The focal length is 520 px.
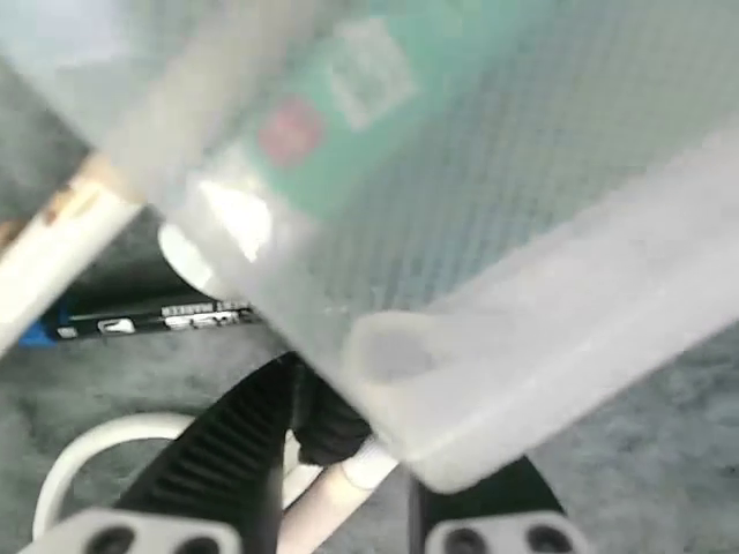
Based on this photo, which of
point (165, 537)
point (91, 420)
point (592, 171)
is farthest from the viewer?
point (91, 420)

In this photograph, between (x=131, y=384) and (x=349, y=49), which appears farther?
(x=131, y=384)

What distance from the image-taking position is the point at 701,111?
0.308 feet

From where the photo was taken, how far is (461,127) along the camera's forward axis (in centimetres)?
9.1

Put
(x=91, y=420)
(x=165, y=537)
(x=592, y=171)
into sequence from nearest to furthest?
(x=165, y=537), (x=592, y=171), (x=91, y=420)

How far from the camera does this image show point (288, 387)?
11.5 centimetres

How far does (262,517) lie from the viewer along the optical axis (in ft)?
0.27

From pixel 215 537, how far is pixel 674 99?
103mm

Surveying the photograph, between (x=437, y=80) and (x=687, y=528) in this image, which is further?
(x=687, y=528)

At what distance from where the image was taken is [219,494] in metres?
0.09

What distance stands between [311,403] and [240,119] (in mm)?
62

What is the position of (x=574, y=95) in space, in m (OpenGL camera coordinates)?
(0.034, 0.032, -0.091)

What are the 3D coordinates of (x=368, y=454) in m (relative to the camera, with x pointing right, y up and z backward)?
(-0.003, -0.041, -0.121)

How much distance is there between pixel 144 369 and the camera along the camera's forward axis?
0.12 meters

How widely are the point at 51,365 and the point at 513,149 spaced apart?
11.3 centimetres

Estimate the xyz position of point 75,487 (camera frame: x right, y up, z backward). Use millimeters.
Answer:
(-82, -56, -140)

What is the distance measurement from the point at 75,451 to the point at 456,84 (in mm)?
125

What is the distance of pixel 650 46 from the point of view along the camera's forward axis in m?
0.09

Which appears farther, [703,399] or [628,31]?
[703,399]

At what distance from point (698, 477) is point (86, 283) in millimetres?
171

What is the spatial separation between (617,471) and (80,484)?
0.15 m

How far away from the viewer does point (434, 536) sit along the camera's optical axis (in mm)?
74

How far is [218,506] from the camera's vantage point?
0.08 m
